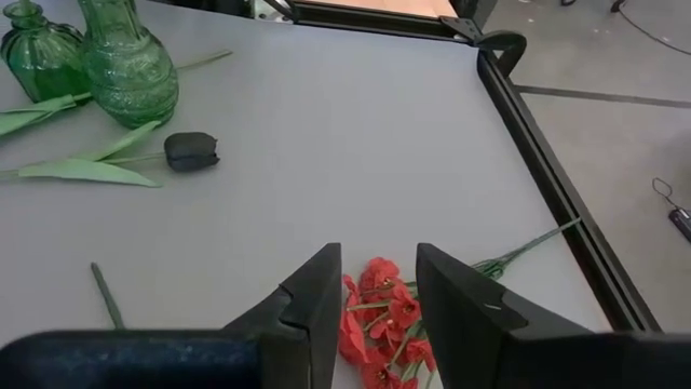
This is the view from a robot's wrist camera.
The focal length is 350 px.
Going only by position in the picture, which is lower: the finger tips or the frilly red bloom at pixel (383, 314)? the frilly red bloom at pixel (383, 314)
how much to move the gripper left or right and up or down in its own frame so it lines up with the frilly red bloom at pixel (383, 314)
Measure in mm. right by 17; down by 121
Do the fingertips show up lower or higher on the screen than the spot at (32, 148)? lower
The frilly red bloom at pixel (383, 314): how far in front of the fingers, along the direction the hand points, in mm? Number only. 120
